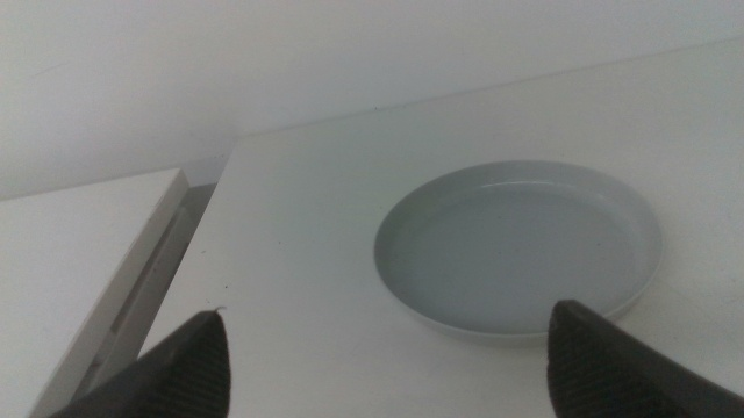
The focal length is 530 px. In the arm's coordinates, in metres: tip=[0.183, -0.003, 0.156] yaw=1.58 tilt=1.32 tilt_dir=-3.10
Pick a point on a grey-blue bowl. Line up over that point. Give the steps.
Grey-blue bowl: at (520, 249)
Where the gripper would land: below the image
Offset right in the image ≈ 0.076 m
Offset up in the image ≈ 0.202 m
Image right, in the arm's axes = (cos(yaw), sin(yaw)) = (cos(1.58), sin(1.58)) = (-0.009, 1.000)
Image up, in the arm's axes = (-sin(yaw), cos(yaw)) = (-1.000, -0.009)
Move = offset right · image right + offset up · image up = 0.076 · (-0.009, 1.000) + 0.202 · (-1.000, -0.009) = (-0.203, 0.074) m
Goal = tip + move = (0.183, -0.003) + (-0.203, 0.074) = (-0.020, 0.071) m
Distance to move = √((-0.203)² + 0.074²) = 0.216 m
Already lined up (within 0.02 m)? 0.216 ≥ 0.02, so no
